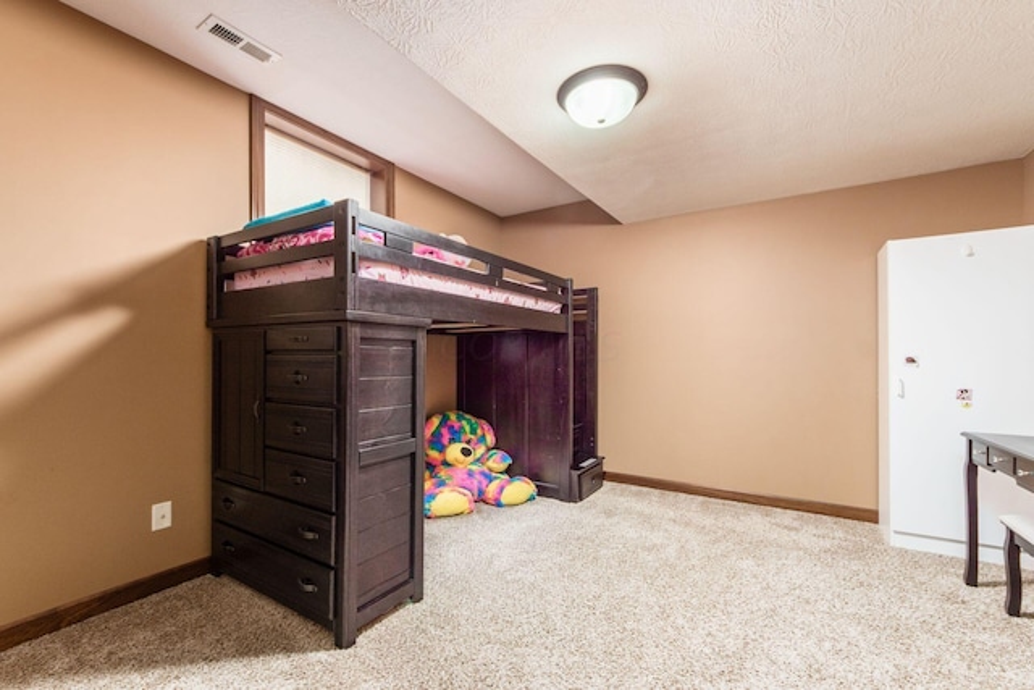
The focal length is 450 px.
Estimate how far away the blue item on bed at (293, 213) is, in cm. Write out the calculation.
Endpoints: (243, 226), (332, 201)
Physical span ≈ 39.2 cm
Span in the image = √((332 − 243)² + (226 − 201)²) = 92 px
Distance = focal length × physical span / span in the image = 450 × 39.2 / 92 = 191.7 cm
